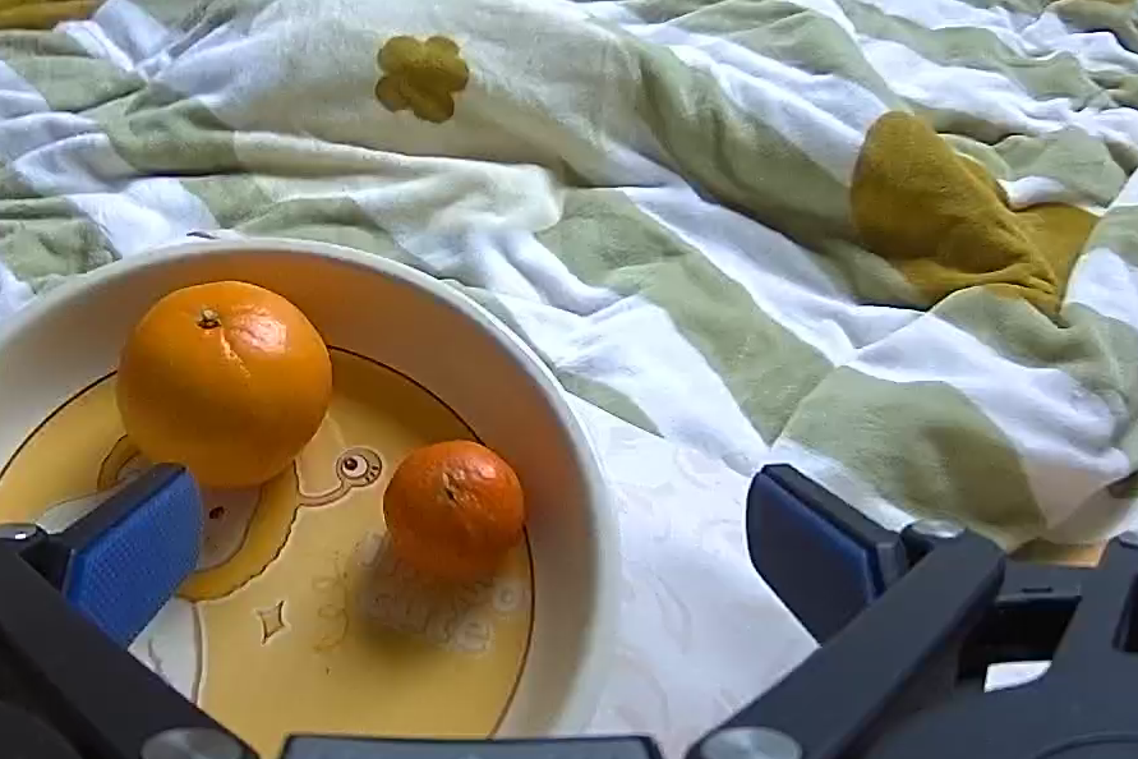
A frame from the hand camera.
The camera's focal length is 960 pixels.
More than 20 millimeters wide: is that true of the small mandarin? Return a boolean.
True
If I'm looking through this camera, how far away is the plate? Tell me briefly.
233 millimeters or so.
